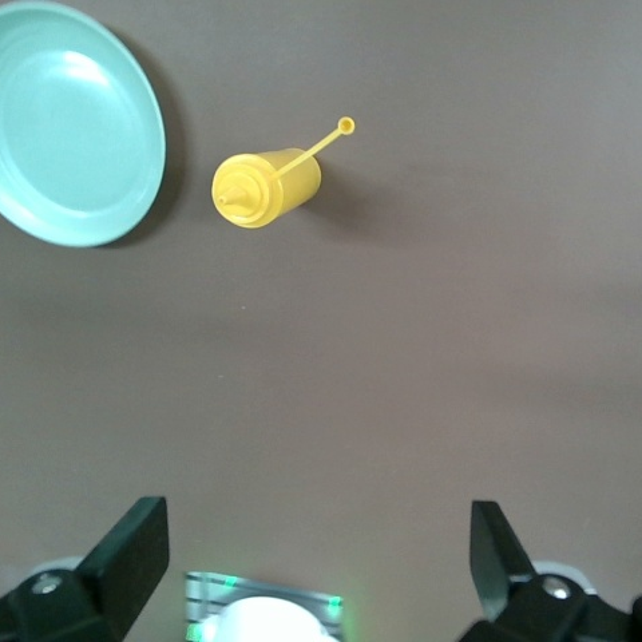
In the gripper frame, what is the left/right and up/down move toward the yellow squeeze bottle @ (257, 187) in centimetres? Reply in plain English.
5.0 centimetres left and 12.5 centimetres up, roughly.
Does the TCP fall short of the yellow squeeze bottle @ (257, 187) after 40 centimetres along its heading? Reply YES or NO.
NO
